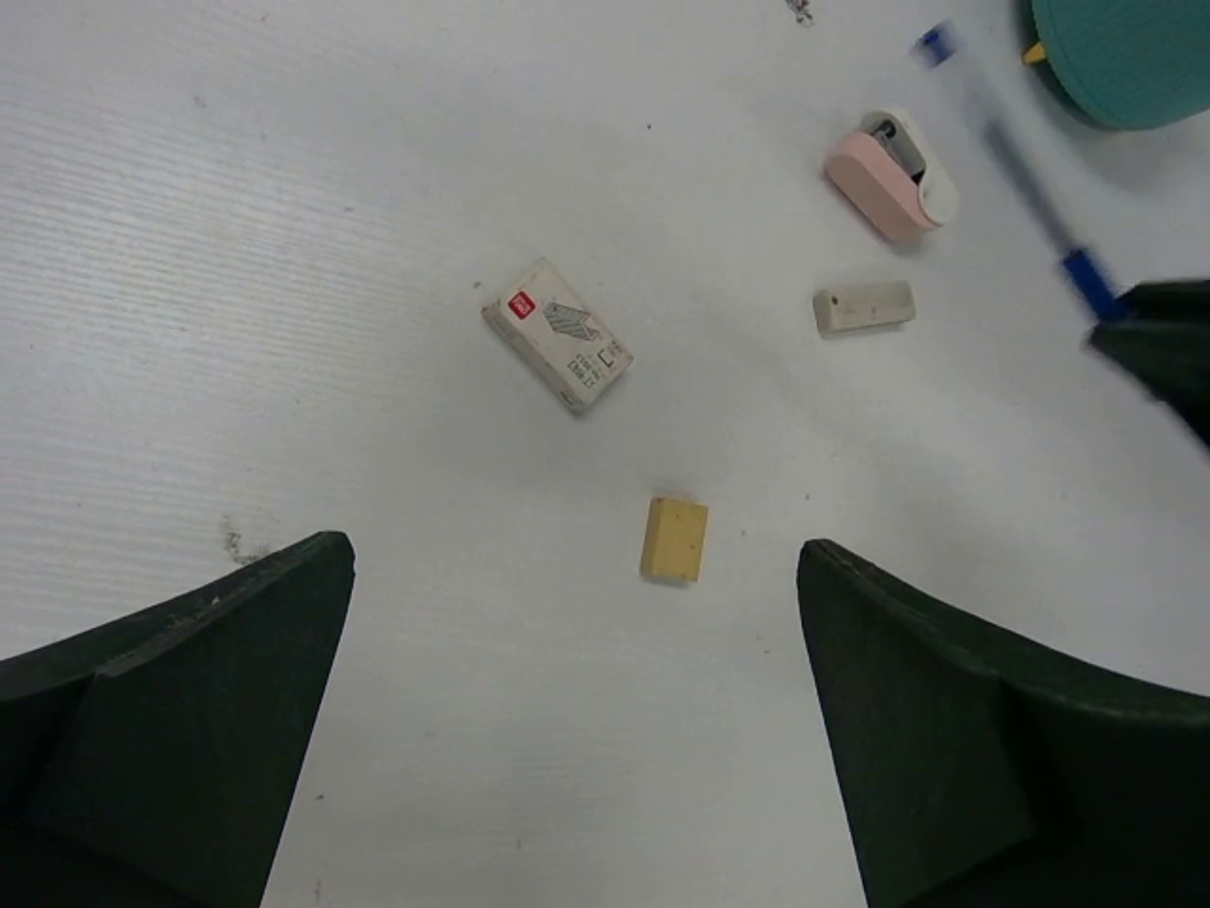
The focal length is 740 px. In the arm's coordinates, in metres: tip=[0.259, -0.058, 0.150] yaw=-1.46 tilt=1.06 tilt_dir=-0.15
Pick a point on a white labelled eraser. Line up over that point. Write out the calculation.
White labelled eraser: pixel (539, 316)
Spot straight below the gripper: (426, 549)
Offset right in the picture ~ 0.036 m
Offset up in the picture ~ 0.089 m
Picture right, in the arm's axes = (cos(yaw), sin(yaw)) = (cos(-1.46), sin(-1.46)) = (0.111, -0.994)
Picture up, in the arm's axes = (-sin(yaw), cos(yaw)) = (0.994, 0.111)
Move = offset right * picture right + offset up * picture up = 0.036 * (0.111, -0.994) + 0.089 * (0.994, 0.111) = (0.092, -0.026) m
Goal = tip + move = (0.259, -0.058) + (0.092, -0.026) = (0.351, -0.084) m
Distance to move = sqrt(0.092**2 + (-0.026)**2) = 0.096 m
Lined up already (within 0.02 m)? 0.096 >= 0.02, so no
